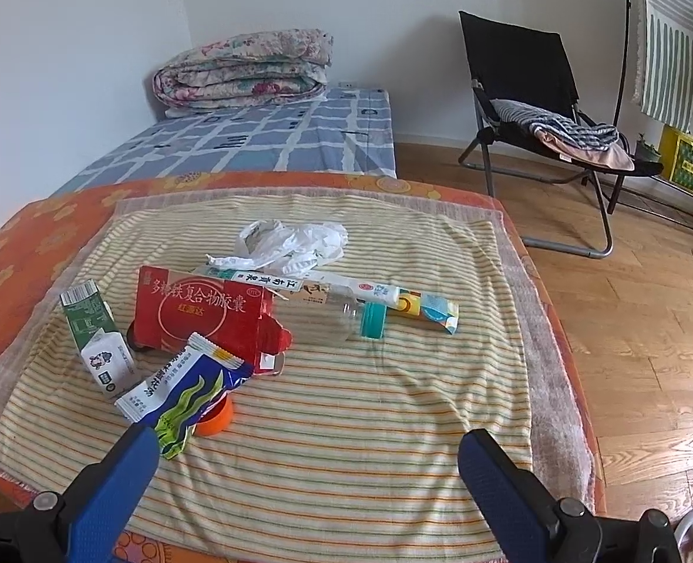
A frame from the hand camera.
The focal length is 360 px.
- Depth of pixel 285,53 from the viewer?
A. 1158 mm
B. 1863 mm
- A. 1158 mm
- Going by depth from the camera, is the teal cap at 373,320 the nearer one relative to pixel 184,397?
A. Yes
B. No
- B. No
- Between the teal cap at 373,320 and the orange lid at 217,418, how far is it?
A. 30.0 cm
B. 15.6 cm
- B. 15.6 cm
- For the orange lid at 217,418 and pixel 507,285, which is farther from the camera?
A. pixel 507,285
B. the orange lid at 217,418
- A. pixel 507,285
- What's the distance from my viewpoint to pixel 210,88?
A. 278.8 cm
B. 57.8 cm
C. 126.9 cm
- C. 126.9 cm
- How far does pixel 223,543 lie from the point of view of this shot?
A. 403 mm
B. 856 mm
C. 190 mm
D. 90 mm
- C. 190 mm
